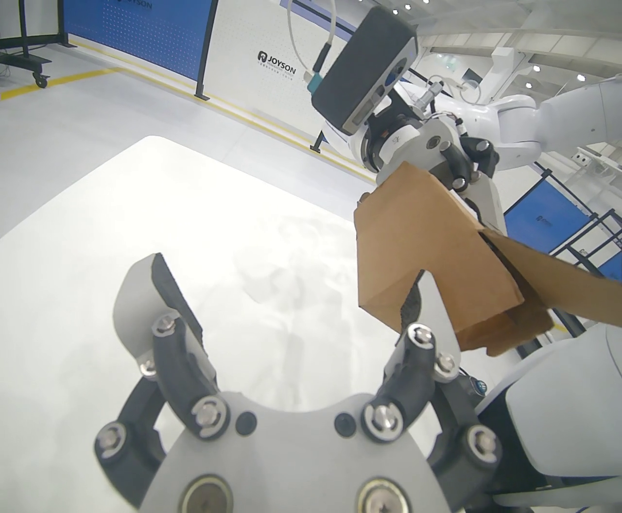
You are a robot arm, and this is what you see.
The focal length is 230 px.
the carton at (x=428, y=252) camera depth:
12 centimetres
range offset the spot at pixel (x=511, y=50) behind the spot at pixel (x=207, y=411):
344 centimetres
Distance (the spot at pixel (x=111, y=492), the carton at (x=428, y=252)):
27 centimetres
